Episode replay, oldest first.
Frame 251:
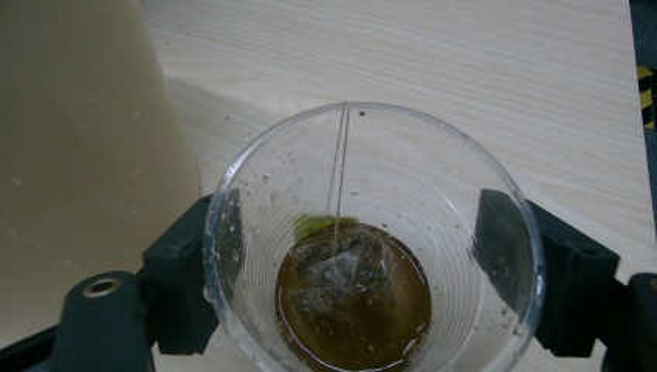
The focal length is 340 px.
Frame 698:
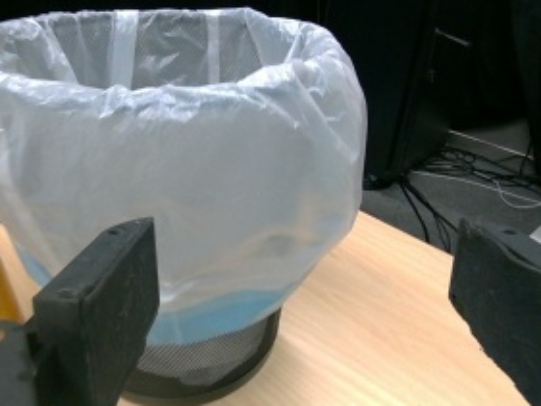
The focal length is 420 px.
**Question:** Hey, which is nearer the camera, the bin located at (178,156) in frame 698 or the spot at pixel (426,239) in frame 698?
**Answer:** Closer: the bin located at (178,156) in frame 698

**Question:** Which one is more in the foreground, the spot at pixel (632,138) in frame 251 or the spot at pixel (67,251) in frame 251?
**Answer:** The spot at pixel (67,251) in frame 251 is closer to the camera.

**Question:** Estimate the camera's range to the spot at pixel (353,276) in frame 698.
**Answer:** About 498 mm from the camera.

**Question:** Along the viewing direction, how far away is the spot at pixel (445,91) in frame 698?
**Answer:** About 1896 mm.

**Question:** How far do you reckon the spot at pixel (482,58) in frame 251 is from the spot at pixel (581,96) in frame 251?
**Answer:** Roughly 74 mm.

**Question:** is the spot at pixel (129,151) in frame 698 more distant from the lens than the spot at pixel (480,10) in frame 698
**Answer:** no

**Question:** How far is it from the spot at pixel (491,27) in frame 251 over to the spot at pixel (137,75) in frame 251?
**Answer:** About 280 mm apart.

